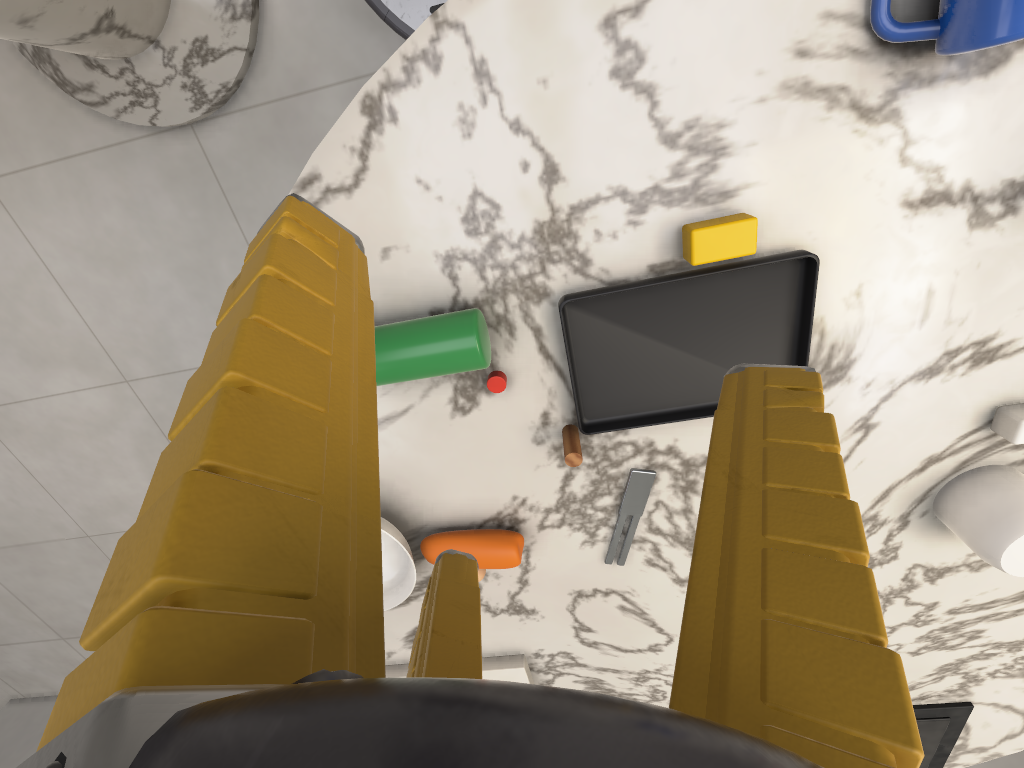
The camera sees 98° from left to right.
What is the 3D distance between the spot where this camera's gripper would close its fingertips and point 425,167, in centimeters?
31.1

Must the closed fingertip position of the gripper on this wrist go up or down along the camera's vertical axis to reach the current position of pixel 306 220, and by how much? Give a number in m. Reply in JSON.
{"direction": "up", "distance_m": 0.044}

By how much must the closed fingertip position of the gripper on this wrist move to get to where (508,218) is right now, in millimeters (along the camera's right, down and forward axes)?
(-3, -153, 253)

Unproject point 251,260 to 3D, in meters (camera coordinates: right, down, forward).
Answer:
(-0.048, -0.023, 0.083)

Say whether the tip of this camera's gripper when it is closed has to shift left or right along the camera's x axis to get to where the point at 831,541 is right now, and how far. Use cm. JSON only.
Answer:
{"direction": "right", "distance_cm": 4.9}

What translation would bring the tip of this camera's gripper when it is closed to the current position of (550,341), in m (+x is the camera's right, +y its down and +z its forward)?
(0.037, -0.052, 0.307)

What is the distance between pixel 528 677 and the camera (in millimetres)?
694

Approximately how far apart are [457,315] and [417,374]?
65 millimetres

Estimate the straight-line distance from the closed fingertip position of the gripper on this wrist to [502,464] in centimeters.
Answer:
39.3

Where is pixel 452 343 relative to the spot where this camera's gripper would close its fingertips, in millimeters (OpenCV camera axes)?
(-52, -45, 254)

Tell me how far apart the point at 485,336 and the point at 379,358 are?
0.10m

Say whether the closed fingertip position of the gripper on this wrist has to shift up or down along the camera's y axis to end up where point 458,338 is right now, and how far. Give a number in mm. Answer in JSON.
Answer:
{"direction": "up", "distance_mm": 49}

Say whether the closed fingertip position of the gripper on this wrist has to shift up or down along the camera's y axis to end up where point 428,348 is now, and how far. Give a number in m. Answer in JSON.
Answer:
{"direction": "up", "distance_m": 0.041}

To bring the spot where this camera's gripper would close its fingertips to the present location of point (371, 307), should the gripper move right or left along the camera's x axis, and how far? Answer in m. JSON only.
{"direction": "left", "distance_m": 0.030}

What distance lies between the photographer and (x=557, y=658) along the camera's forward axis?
2.294 ft

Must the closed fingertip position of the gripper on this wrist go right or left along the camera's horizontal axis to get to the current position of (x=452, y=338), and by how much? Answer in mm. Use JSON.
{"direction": "left", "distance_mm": 52}

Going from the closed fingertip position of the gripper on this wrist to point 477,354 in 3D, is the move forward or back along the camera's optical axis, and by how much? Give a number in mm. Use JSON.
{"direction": "forward", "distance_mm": 255}

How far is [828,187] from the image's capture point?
1.202 ft

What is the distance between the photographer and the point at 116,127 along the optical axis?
108.2 centimetres

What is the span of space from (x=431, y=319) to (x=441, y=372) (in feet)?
0.16
